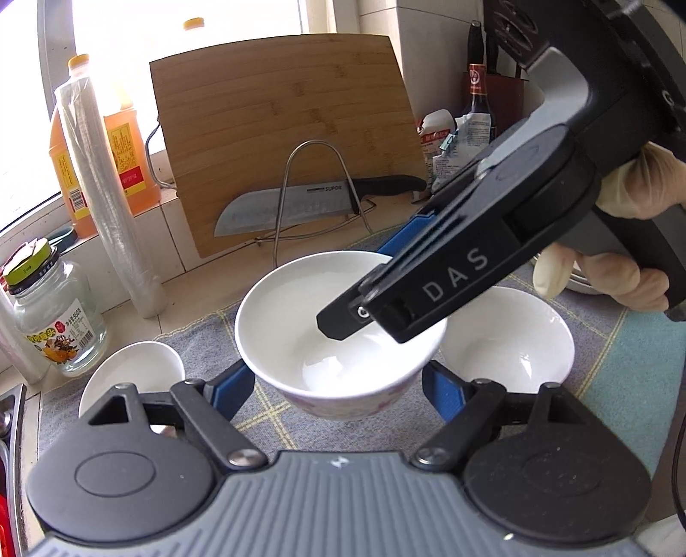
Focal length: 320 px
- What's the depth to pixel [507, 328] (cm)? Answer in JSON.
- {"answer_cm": 25.5}
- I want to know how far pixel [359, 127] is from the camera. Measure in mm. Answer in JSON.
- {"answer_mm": 398}
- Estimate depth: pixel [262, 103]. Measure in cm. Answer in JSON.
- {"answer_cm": 33.1}
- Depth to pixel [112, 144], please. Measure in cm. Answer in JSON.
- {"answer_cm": 29.2}
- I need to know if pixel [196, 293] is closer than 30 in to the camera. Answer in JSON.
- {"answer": true}
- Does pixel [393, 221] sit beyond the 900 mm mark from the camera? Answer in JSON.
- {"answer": false}
